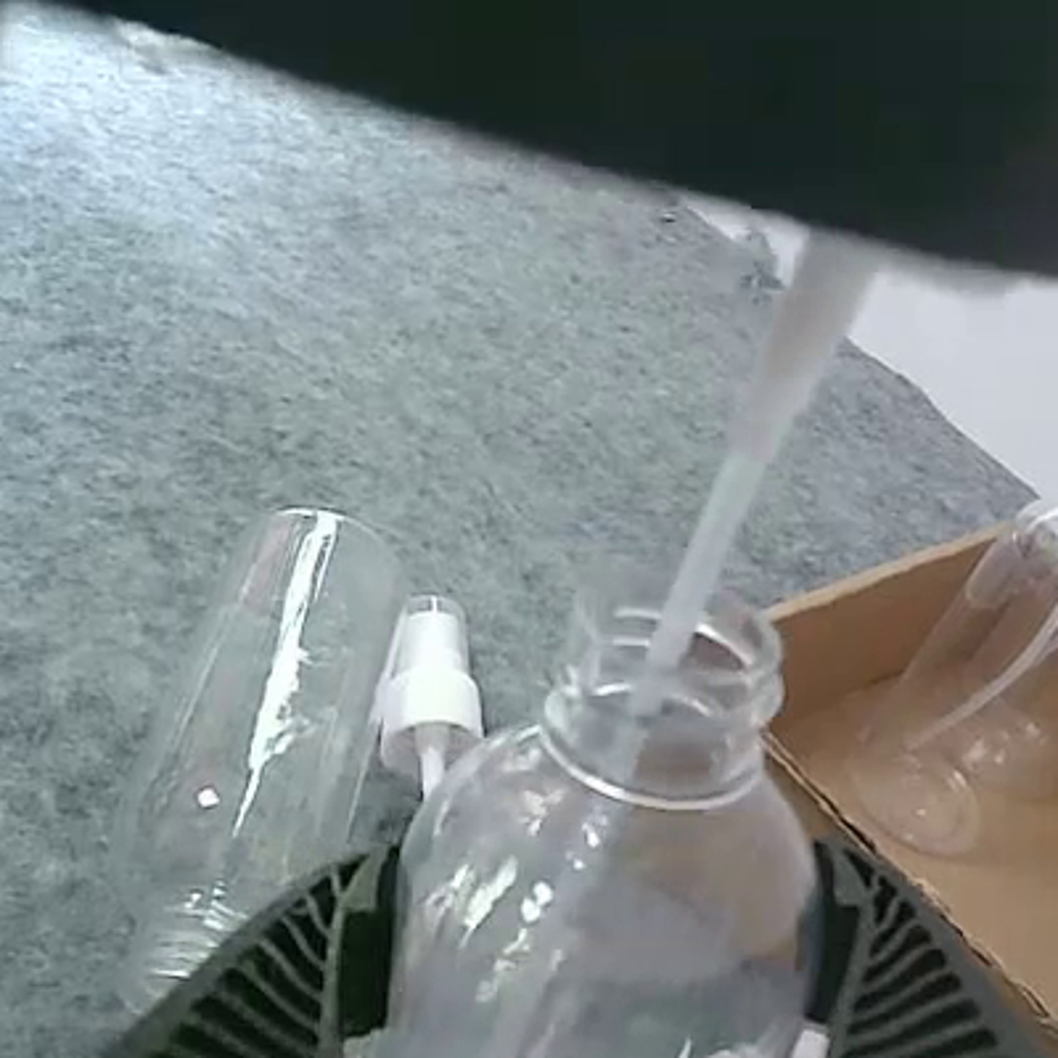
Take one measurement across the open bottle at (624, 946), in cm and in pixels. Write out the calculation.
Actual span ≈ 4.2 cm
Edge pixels: (398, 910), (811, 977)
Span in the image = √((811 − 398)² + (977 − 910)²) = 418 px
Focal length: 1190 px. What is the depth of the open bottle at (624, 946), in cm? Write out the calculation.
Distance from the camera = focal length × actual span ÷ span in the image = 1190 × 4.2 ÷ 418 = 12.0 cm
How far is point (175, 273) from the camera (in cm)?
36.8
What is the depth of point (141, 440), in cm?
31.0
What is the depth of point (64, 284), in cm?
34.4
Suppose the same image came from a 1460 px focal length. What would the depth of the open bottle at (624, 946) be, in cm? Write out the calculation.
Distance from the camera = focal length × actual span ÷ span in the image = 1460 × 4.2 ÷ 418 = 14.7 cm
